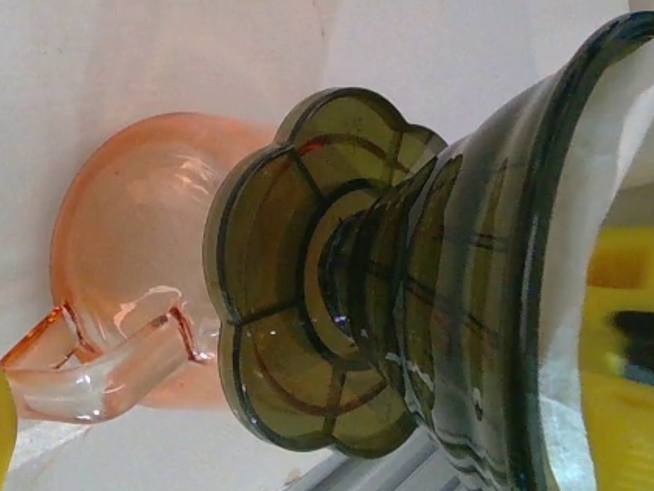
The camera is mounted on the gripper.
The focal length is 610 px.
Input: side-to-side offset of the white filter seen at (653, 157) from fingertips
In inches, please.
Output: 2.7 inches to the right.
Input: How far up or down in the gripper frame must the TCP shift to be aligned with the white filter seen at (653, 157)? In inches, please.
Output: 1.1 inches up.
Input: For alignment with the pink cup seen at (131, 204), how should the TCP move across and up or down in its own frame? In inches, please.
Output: 2.0 inches to the left / 1.3 inches down.
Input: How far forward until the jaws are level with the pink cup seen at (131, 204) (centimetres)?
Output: 12.0 centimetres.
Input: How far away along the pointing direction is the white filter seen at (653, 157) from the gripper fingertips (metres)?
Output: 0.031 metres.
